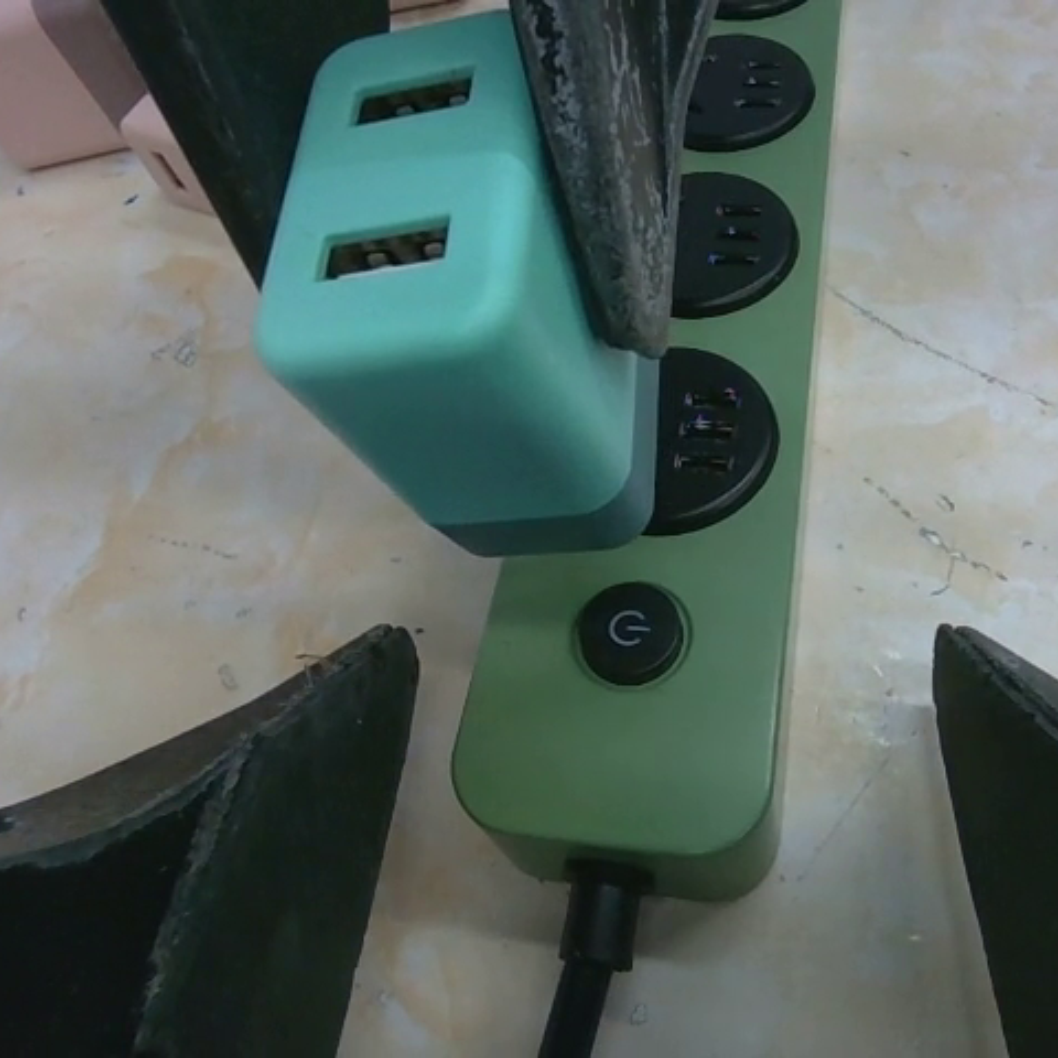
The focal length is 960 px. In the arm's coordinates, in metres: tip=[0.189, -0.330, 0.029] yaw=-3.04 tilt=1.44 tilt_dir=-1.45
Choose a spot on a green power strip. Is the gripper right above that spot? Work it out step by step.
Green power strip: pixel (646, 739)
Where the gripper would land: (670, 652)
Error right in the image ≈ -0.002 m
Error up in the image ≈ -0.018 m
Image right, in the arm's axes = (cos(yaw), sin(yaw)) = (cos(-3.04), sin(-3.04)) = (-0.995, -0.101)
Image up, in the arm's axes = (-sin(yaw), cos(yaw)) = (0.101, -0.995)
Move = error right × image right + error up × image up = -0.002 × (-0.995, -0.101) + (-0.018) × (0.101, -0.995) = (0.000, 0.018) m
New position = tip + move = (0.189, -0.330) + (0.000, 0.018) = (0.189, -0.312) m
Distance to move = √(0.000² + 0.018²) = 0.018 m
Lined up (within 0.02 m)? 0.018 < 0.02, so yes
